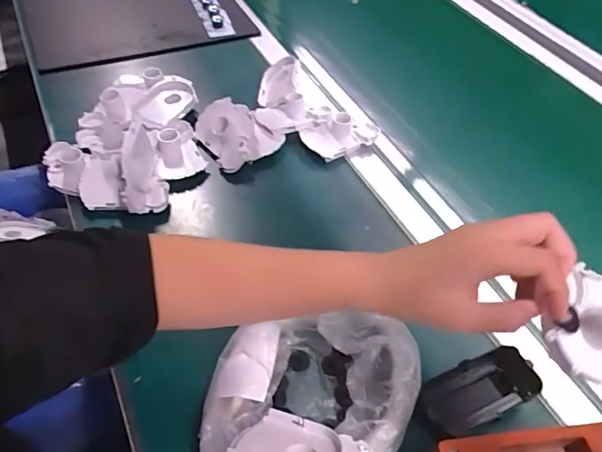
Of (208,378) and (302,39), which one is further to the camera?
(302,39)

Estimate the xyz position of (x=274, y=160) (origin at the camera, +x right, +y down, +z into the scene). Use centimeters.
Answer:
(-3.5, -8.4, 61.8)

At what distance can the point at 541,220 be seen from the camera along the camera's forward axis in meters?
0.295

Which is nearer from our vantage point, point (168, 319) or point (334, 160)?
point (168, 319)

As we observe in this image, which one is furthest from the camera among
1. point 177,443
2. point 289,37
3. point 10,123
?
point 10,123

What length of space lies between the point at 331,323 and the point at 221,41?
0.573m

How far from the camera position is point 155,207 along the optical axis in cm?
54.1

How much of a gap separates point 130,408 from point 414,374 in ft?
0.799

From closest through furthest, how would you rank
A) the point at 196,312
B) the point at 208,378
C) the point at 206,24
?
the point at 196,312 → the point at 208,378 → the point at 206,24

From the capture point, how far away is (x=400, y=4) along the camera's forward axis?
98.3cm

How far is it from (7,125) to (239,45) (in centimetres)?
100.0

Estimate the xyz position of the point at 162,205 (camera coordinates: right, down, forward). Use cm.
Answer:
(-16.1, -2.3, 54.7)

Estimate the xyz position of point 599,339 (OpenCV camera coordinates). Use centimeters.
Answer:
(18.5, 7.1, 30.0)

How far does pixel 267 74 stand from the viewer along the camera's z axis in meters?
0.721

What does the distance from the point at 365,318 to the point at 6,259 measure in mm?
266

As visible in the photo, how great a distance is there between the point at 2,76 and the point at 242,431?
3.620 ft

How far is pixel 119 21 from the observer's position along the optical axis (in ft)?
3.721

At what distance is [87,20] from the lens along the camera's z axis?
121.5 cm

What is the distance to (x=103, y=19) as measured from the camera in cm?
117.3

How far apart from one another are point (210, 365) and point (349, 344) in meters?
0.131

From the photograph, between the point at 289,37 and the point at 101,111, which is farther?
the point at 289,37

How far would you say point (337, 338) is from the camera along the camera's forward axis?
0.411m

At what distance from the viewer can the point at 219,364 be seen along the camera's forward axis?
42.0cm
